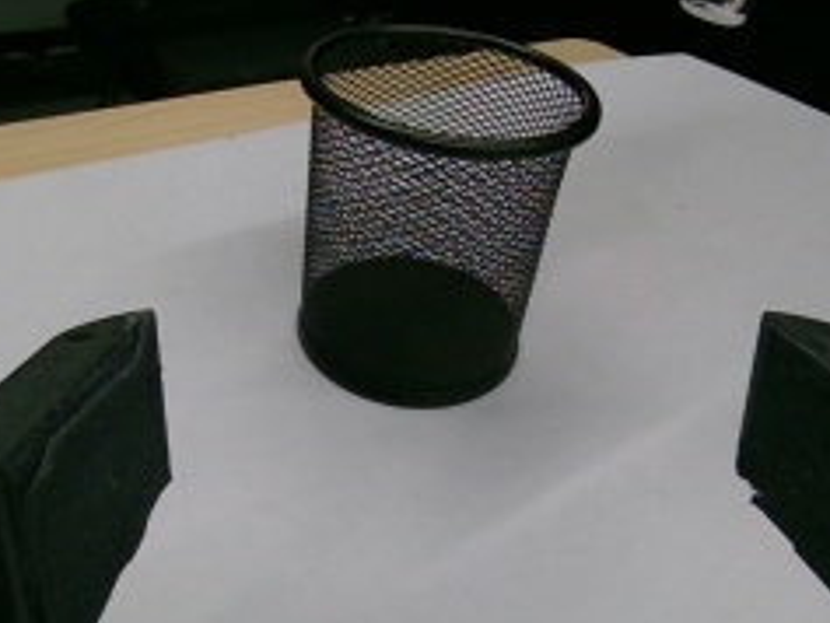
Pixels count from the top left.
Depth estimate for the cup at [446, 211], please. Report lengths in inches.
8.3

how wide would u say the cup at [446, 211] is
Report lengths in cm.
7.6

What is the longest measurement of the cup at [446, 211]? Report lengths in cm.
12.7

